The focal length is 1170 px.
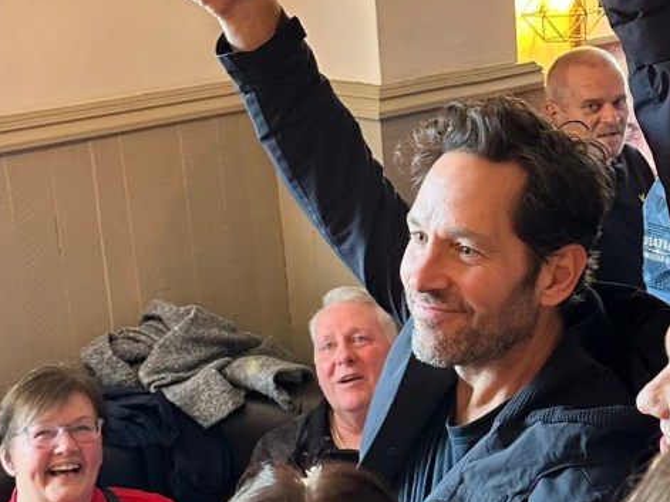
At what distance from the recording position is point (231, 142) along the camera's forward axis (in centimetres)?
302

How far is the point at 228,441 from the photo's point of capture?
2694 millimetres

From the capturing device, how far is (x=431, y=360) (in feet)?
4.68

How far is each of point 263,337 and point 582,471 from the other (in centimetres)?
189

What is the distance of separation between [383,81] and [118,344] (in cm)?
89

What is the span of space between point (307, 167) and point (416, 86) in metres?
1.17

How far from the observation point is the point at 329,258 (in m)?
3.04

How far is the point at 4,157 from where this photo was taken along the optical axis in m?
2.70

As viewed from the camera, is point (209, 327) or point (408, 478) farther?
point (209, 327)

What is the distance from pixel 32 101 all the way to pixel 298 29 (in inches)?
50.6

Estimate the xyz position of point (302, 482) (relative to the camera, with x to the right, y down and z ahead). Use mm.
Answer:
(-22, 162, 818)

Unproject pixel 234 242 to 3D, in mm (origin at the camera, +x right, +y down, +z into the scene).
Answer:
(-261, -22, 3073)

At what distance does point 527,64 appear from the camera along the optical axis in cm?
307

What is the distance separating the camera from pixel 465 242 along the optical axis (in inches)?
56.8

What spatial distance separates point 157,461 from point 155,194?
26.7 inches

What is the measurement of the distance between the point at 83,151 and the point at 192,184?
30 cm

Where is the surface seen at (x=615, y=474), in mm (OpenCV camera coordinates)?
(291, 232, 1197)

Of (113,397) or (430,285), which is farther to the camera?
(113,397)

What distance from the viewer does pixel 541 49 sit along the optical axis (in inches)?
141

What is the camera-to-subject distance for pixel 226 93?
2990 mm
